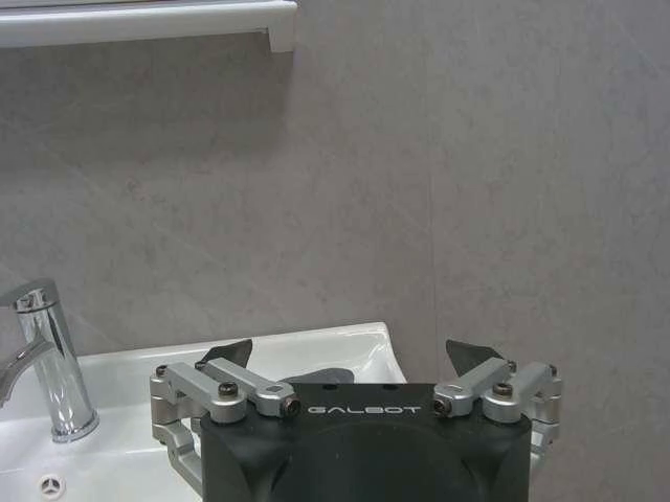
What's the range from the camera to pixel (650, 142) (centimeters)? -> Estimated at 57.6 centimeters.
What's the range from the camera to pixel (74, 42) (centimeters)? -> Estimated at 41.8 centimeters.
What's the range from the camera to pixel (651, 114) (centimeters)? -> Estimated at 56.8 centimeters.
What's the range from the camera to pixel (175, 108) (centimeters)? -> Estimated at 50.6 centimeters.
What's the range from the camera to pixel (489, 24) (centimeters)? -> Estimated at 52.5 centimeters.
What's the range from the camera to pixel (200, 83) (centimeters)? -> Estimated at 50.3 centimeters.
